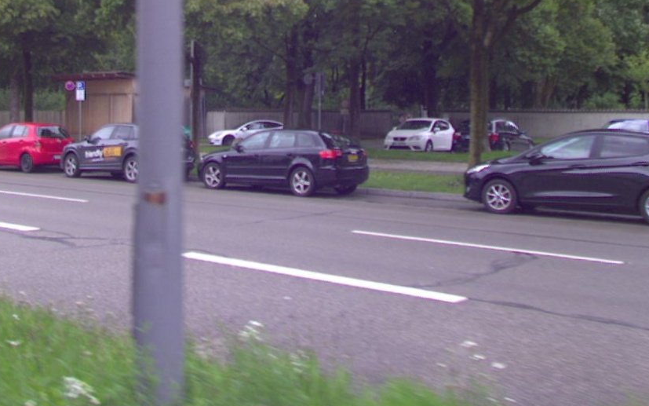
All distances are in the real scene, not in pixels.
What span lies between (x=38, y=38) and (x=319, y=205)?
53.4 ft

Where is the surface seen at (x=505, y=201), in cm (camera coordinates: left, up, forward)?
(-304, 6, 1379)

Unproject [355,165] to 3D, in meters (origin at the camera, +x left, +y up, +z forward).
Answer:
(-0.61, 0.79, 16.59)

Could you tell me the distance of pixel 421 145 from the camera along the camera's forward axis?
2869 centimetres

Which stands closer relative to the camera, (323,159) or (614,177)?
(614,177)

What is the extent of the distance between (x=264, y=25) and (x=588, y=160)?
1144 centimetres

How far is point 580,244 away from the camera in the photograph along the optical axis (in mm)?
10312

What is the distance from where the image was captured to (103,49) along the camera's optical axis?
2875cm

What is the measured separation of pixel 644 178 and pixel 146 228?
757 cm

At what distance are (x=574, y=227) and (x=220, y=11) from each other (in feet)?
35.7

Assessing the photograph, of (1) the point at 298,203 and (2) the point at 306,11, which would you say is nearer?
(1) the point at 298,203

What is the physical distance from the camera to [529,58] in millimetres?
36277

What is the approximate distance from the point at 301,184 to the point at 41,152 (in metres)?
10.1

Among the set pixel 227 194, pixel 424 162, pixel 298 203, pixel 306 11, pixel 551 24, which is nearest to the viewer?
pixel 298 203

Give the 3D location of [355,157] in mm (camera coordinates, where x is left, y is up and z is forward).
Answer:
(-611, 930, 16508)

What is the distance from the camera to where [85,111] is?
44.8m

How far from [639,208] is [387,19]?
12873 mm

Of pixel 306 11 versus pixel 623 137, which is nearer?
pixel 623 137

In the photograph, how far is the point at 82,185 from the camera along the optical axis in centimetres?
1952

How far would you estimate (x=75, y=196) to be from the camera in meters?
16.0

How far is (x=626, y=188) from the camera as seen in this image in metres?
12.8

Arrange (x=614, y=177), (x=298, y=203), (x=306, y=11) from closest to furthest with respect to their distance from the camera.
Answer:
(x=614, y=177) → (x=298, y=203) → (x=306, y=11)

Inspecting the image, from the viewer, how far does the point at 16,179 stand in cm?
2166
